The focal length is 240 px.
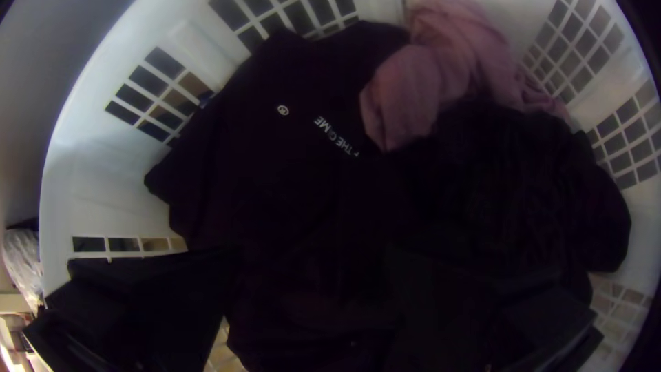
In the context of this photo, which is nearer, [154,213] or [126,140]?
[126,140]

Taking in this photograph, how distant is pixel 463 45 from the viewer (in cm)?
13.8

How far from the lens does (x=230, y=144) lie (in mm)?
188

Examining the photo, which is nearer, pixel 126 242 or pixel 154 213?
pixel 126 242

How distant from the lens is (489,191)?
0.413 feet

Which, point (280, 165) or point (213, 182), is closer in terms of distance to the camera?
point (280, 165)

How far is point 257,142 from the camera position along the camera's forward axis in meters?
0.181

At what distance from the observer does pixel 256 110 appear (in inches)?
6.87

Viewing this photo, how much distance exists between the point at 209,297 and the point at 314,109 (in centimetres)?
14.4

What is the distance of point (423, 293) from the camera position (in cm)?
7.1

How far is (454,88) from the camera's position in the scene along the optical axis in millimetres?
147

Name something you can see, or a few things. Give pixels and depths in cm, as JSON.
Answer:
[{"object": "pink cloth", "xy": [426, 83], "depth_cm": 15.1}, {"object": "dark t-shirt", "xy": [276, 172], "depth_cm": 18.4}]

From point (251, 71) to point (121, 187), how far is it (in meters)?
0.181

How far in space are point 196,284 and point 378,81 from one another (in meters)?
0.171

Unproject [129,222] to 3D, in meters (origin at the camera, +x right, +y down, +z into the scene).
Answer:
(-0.191, 0.034, 0.191)

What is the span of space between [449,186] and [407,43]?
0.389ft

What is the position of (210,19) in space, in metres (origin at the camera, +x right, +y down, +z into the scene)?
(-0.075, -0.124, 0.127)

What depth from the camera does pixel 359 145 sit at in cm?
18.0
